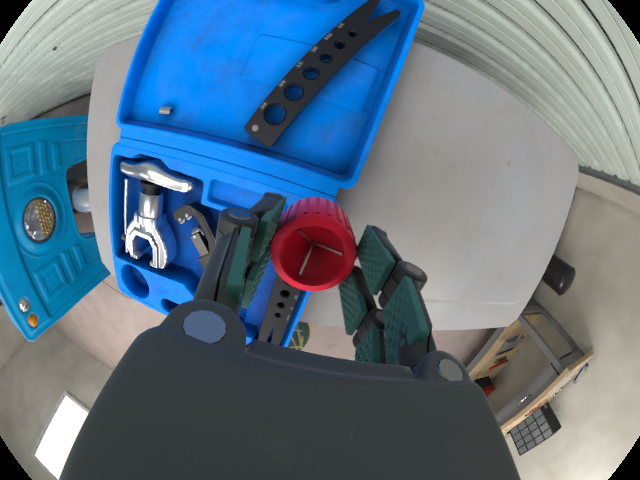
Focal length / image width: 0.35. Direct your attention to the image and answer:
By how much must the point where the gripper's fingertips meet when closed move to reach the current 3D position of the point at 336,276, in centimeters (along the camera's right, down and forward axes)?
(1.4, 1.2, 1.0)

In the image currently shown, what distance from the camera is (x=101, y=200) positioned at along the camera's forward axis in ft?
0.803

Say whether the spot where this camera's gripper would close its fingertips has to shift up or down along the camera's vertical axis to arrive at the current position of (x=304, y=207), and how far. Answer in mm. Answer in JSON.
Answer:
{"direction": "up", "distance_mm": 30}

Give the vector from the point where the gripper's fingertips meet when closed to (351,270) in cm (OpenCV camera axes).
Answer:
(2.3, 0.8, 0.9)

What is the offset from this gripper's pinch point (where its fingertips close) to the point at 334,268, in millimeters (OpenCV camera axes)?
(13, 7, 14)

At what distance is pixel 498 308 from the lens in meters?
0.343

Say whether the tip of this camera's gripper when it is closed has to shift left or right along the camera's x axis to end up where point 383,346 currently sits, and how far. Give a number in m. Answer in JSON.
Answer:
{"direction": "right", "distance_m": 0.031}

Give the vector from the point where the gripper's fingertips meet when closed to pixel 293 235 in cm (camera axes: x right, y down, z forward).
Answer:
(-1.3, -1.3, 0.6)

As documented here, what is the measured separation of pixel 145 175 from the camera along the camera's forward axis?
197 mm

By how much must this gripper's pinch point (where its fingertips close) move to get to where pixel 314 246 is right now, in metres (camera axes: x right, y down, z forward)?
(0.000, -0.006, 0.024)

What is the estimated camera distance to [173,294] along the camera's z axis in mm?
268

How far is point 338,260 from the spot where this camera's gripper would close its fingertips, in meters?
0.020

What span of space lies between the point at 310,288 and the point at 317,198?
61 millimetres

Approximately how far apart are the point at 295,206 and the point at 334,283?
0.055m

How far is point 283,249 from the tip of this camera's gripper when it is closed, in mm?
21

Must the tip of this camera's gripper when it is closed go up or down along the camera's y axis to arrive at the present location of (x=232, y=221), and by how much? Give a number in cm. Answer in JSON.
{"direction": "up", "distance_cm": 1.7}

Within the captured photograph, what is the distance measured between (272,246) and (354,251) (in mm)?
48

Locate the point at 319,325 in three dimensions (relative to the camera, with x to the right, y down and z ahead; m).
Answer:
(-0.003, 0.566, 1.424)

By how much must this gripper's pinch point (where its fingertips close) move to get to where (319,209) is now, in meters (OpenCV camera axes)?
(0.003, -0.028, 0.001)

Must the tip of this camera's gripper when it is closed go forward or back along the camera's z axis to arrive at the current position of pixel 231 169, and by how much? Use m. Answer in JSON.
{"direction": "forward", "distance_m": 0.075}
